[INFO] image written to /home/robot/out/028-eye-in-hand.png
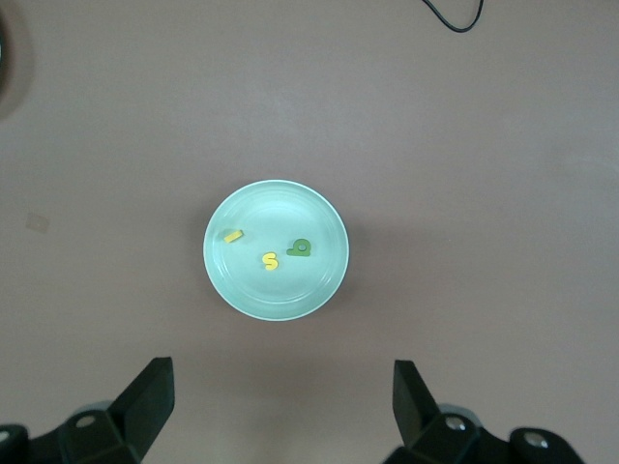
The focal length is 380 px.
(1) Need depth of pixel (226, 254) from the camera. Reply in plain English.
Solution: It's 52.9 cm away.
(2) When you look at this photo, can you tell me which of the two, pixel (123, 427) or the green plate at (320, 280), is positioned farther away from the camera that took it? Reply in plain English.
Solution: The green plate at (320, 280) is the more distant one.
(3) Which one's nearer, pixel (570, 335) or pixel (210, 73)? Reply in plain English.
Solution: Pixel (210, 73) is nearer the lens.
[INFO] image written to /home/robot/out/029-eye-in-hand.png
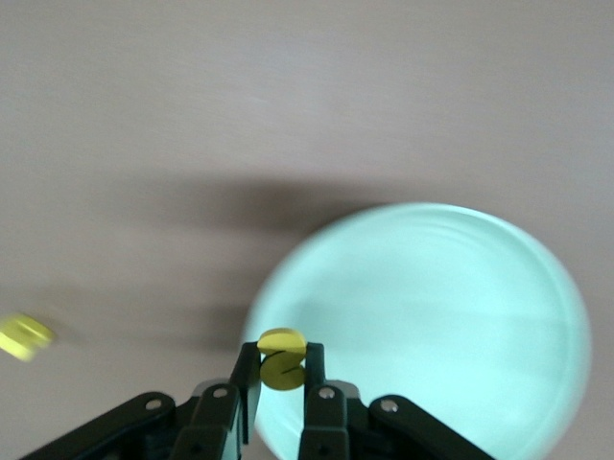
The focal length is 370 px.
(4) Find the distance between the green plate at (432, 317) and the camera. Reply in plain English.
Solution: 23.3 cm or so.
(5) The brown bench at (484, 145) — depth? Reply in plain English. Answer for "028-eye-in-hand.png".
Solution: Around 52.3 cm.
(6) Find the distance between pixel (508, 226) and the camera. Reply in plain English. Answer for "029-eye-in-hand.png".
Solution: Around 20.6 cm.
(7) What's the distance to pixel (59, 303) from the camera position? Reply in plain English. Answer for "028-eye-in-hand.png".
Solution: Approximately 54.2 cm.
